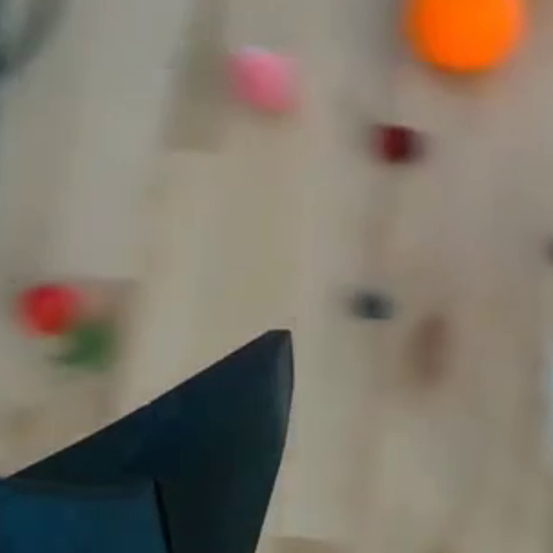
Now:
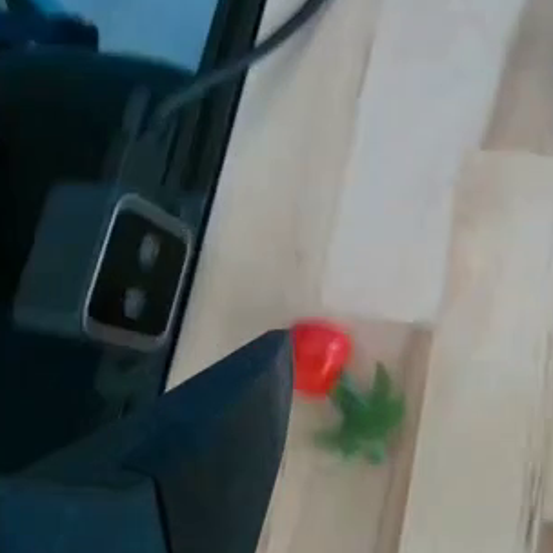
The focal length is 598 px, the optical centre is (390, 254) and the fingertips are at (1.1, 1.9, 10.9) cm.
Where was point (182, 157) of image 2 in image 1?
out of view
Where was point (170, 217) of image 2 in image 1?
out of view
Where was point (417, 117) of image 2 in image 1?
[114, 127]
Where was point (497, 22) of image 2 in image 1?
[163, 50]
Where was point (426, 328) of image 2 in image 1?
[134, 283]
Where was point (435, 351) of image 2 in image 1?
[141, 298]
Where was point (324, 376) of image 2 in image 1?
[61, 320]
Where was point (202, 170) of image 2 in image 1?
out of view
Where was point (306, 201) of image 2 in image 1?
[39, 196]
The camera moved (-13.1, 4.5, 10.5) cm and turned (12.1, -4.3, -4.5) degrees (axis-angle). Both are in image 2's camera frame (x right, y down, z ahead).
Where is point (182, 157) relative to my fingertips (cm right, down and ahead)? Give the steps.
Same point in image 1: out of view, so can't triangulate
Estimated depth ≈ 23.0 cm
Right of the camera = (x − centre x) × depth / focal length = (182 − 390) × 23.0 / 598 = -8.0 cm
Down from the camera = (y − centre y) × depth / focal length = (157 − 254) × 23.0 / 598 = -3.7 cm
From the fingertips = (right, down, depth) − fingertips = (-8.0, -3.7, 23.0) − (1.1, 1.9, 10.9) = (-9.1, -5.6, 12.1) cm
Between the fingers? no
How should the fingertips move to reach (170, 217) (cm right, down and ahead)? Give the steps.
Same point in image 1: out of view, so can't triangulate
Estimated depth ≈ 20.5 cm
Right of the camera = (x − centre x) × depth / focal length = (170 − 390) × 20.5 / 598 = -7.5 cm
Down from the camera = (y − centre y) × depth / focal length = (217 − 254) × 20.5 / 598 = -1.3 cm
From the fingertips = (right, down, depth) − fingertips = (-7.5, -1.3, 20.5) − (1.1, 1.9, 10.9) = (-8.6, -3.2, 9.6) cm
Between the fingers? no
